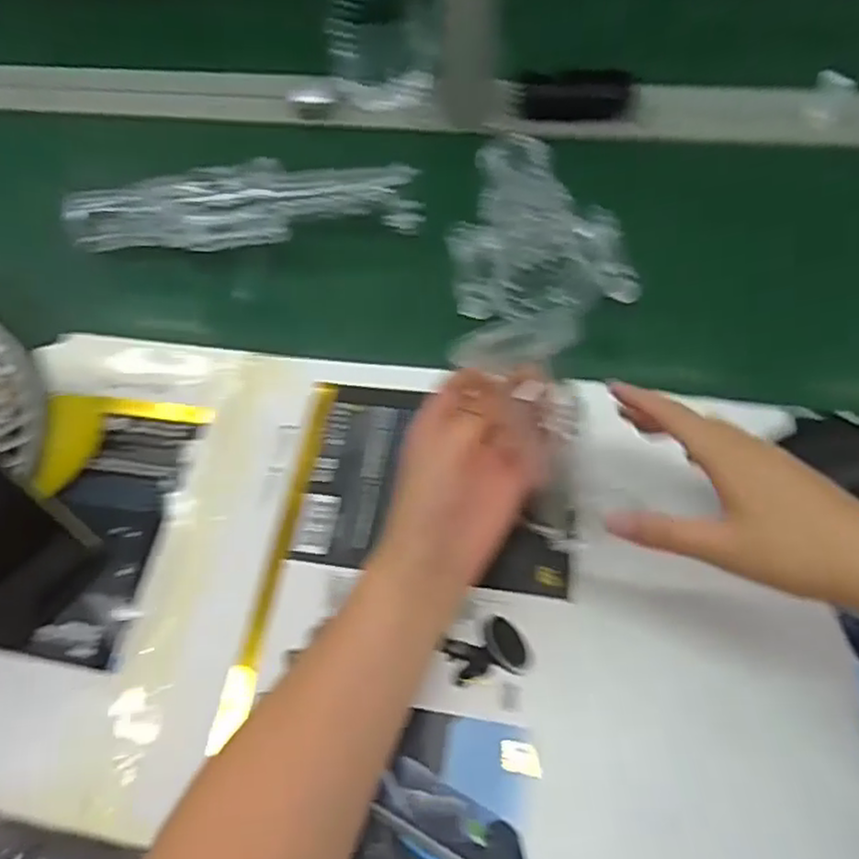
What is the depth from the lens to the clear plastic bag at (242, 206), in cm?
62.9
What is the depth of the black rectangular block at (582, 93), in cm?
71.5
